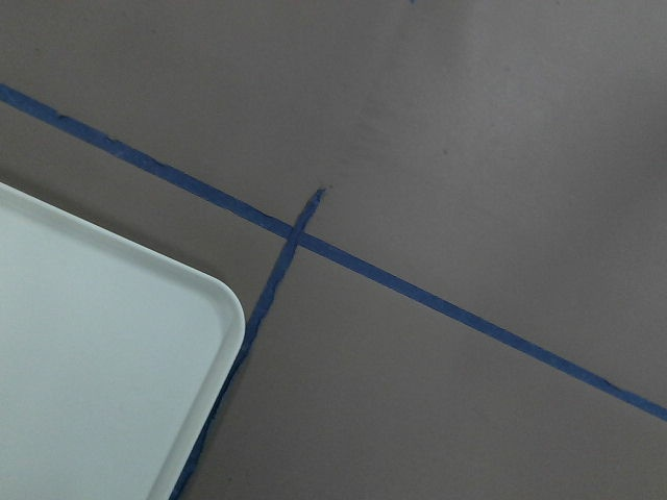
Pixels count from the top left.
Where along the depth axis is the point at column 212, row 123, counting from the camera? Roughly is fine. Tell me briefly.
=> I'd say 33 centimeters.
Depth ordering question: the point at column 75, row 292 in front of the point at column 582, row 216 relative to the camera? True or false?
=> True
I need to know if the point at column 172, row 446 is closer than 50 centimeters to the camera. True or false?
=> True
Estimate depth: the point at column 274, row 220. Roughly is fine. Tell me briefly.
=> The point at column 274, row 220 sits about 33 centimeters away.
